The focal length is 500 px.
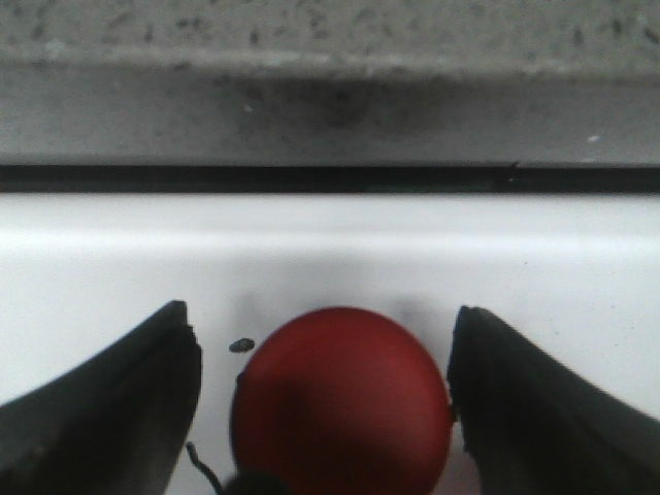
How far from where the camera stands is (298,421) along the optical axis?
0.087 meters

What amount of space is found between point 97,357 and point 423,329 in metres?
0.109

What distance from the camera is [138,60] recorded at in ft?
0.260

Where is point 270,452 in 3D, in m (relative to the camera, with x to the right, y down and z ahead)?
(-0.010, 0.038, 0.085)

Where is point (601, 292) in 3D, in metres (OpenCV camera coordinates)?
(0.093, 0.023, 0.174)

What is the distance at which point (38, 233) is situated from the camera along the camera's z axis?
0.547 feet

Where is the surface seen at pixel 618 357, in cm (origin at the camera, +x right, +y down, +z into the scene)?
(9.5, 4.4, 16.9)

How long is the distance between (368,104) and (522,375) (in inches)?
2.11

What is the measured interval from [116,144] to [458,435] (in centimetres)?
12.9

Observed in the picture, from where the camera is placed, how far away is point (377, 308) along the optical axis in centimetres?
16.8

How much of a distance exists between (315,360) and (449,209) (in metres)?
0.103

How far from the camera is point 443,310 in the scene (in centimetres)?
16.9

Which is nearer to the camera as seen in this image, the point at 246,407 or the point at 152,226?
the point at 246,407

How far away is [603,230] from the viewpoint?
17.9cm

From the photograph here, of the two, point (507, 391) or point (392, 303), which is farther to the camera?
point (392, 303)

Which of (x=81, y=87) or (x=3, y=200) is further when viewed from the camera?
(x=3, y=200)

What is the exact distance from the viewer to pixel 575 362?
0.552 feet

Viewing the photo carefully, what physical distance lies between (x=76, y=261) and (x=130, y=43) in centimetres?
10.8

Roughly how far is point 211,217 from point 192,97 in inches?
3.38

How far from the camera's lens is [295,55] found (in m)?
0.080

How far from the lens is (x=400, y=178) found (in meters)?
0.177
